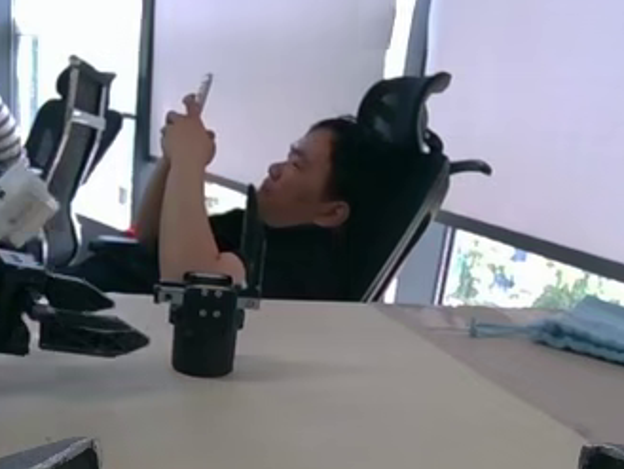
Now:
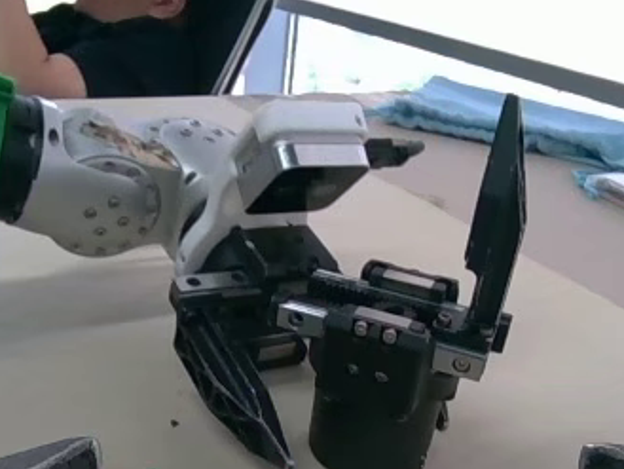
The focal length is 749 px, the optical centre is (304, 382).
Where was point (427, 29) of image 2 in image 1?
[583, 250]
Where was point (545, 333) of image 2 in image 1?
out of view
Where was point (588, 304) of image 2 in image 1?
out of view
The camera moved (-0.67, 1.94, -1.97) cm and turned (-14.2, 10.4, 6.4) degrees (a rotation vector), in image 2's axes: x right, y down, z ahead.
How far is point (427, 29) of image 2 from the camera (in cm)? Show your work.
Match in image 1: (583, 250)
Lens distortion: small
With the camera's turn undone = (583, 250) rotated by (14.2, -10.4, -6.4) degrees = (425, 33)
Disparity in y = 33 - 29 = 4 px, too small to triangulate
Estimated depth ≈ 121.3 cm
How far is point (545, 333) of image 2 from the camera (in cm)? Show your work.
Match in image 1: out of view, so can't triangulate
Estimated depth ≈ 39.6 cm
